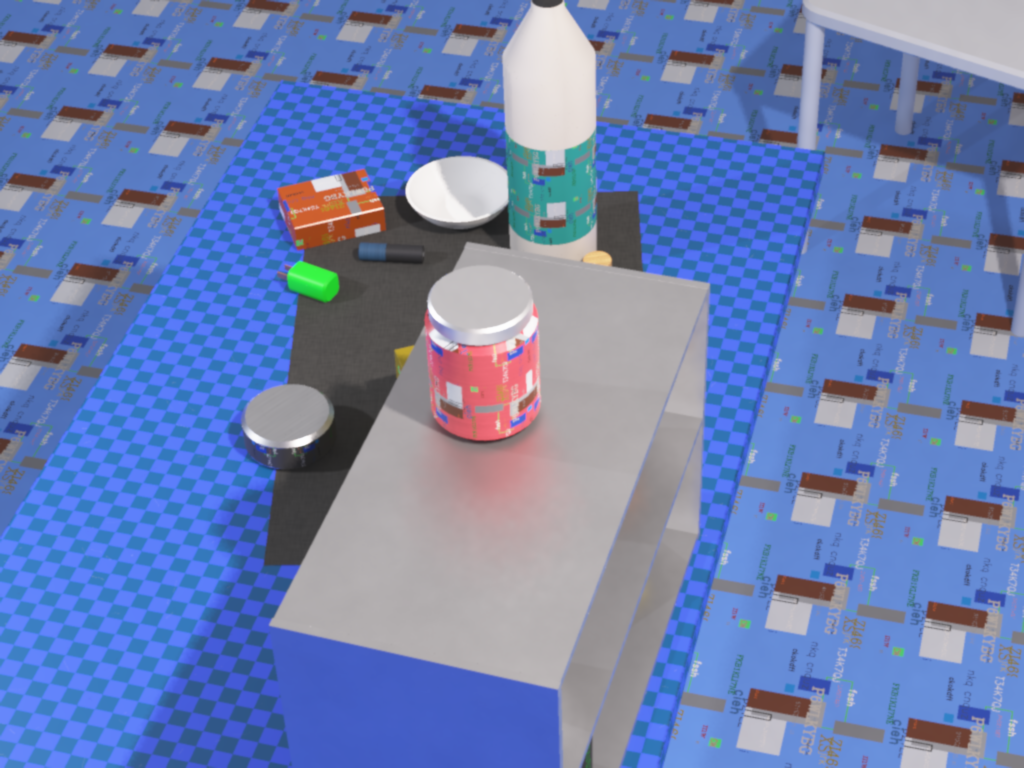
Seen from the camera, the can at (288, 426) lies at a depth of 1.91 m.
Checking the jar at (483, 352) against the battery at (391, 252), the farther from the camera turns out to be the battery.
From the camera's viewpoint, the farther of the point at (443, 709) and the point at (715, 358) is the point at (715, 358).
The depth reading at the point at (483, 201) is 2.20 m.
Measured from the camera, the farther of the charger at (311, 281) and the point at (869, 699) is the point at (869, 699).
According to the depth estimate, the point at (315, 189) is 2.18 m from the camera.
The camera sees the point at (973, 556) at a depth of 2.86 m.
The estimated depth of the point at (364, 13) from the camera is 3.92 m.
